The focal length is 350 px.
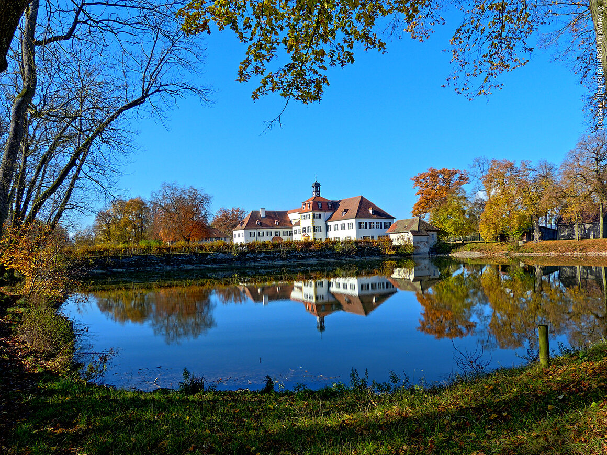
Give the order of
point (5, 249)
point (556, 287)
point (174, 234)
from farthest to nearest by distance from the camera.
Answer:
point (174, 234) → point (556, 287) → point (5, 249)

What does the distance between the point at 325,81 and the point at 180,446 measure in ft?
15.8

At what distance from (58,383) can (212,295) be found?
12.4m

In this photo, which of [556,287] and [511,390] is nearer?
[511,390]

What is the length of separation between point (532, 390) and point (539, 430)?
1.30 metres

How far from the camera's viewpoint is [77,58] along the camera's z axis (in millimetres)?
5609

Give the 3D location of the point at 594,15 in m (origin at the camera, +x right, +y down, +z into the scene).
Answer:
(3.11, -2.26, 3.69)

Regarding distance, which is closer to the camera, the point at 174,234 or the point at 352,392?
the point at 352,392

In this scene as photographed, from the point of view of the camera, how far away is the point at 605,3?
3465 mm

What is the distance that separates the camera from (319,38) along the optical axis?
454 cm

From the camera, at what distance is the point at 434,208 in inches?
1917

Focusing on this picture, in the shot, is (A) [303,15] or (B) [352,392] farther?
(B) [352,392]

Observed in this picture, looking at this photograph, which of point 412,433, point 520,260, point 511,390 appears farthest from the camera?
point 520,260

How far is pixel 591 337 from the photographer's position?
793 cm

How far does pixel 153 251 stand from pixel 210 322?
1031 inches

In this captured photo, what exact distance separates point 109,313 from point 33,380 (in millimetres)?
9353

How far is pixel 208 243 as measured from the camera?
4028 centimetres

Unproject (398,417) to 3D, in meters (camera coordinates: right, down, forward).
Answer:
(1.10, 2.20, 4.02)

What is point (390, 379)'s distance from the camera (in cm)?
627

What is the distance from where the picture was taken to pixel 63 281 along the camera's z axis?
33.1ft

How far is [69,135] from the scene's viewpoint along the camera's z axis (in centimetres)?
803

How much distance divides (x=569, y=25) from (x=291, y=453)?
788 cm

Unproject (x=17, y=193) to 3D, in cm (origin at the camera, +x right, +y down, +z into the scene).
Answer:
(-724, -87, 875)
